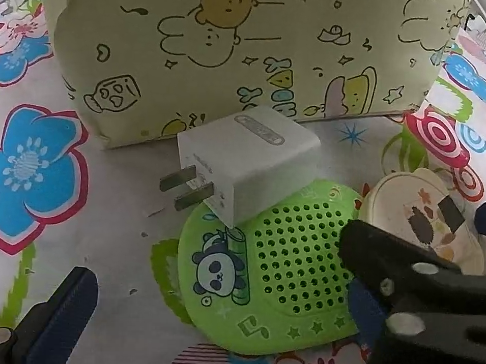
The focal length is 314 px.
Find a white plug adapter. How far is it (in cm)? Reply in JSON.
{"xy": [247, 164], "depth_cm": 11.1}
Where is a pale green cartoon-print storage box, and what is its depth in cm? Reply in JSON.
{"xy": [243, 29], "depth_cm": 10.4}
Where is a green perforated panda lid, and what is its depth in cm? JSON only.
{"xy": [267, 274], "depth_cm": 11.6}
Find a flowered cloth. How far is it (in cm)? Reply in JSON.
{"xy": [23, 177], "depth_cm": 14.3}
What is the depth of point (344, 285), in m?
0.113
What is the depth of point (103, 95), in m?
0.117
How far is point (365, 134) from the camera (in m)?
0.167
